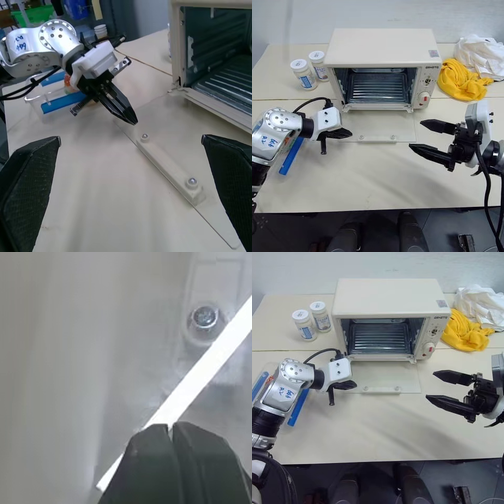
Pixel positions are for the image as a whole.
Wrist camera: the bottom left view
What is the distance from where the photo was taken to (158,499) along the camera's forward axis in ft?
0.216

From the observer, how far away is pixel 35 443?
132 millimetres

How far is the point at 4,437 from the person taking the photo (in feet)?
0.446

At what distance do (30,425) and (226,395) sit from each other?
0.055 metres

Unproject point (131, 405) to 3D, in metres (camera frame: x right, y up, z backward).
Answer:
(0.002, -0.007, -0.129)

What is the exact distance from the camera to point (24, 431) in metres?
0.135

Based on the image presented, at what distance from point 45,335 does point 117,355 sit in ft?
0.083

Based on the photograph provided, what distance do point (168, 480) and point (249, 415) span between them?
5.4cm

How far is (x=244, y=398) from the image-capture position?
0.391 feet

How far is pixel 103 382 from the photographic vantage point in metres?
0.133

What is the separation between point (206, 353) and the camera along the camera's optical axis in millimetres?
127

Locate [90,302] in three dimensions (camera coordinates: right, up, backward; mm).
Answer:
(-11, 23, -146)

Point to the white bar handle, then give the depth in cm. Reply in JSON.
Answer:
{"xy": [226, 263], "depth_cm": 13.5}

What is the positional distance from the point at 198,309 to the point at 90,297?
1.35 inches

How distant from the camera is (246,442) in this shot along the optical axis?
0.378ft
